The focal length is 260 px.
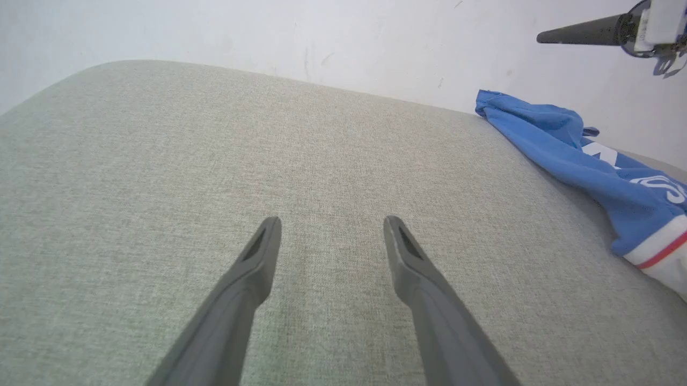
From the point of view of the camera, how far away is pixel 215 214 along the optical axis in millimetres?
160

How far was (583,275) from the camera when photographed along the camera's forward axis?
0.17 metres

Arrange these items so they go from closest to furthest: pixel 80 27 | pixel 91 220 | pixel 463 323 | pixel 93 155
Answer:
pixel 463 323
pixel 91 220
pixel 93 155
pixel 80 27

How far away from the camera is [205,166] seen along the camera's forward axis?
0.19 metres

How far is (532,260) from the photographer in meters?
0.17

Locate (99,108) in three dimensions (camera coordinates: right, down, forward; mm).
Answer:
(-222, -71, 232)

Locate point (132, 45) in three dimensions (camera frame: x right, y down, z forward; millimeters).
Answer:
(-383, -256, 464)

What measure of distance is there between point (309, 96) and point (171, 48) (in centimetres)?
34.6

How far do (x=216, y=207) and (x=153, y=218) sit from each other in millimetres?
35

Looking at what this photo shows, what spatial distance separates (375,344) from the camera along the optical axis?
0.413 feet

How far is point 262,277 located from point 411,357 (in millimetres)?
92

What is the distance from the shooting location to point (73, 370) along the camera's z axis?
0.329 ft

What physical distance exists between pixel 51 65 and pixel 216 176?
613 mm

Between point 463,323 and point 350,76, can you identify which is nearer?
point 463,323

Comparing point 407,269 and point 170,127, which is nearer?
point 407,269

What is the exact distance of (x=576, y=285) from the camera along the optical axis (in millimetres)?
168

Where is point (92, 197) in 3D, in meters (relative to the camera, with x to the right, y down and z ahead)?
(-0.153, 0.007, 0.156)

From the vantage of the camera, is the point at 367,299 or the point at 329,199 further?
the point at 329,199

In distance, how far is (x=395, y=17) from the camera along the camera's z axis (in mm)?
445

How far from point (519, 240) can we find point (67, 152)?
0.33m

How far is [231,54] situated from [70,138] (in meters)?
0.35

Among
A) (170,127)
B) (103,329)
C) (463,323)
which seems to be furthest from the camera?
(170,127)

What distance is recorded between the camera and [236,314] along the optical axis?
6.4 cm
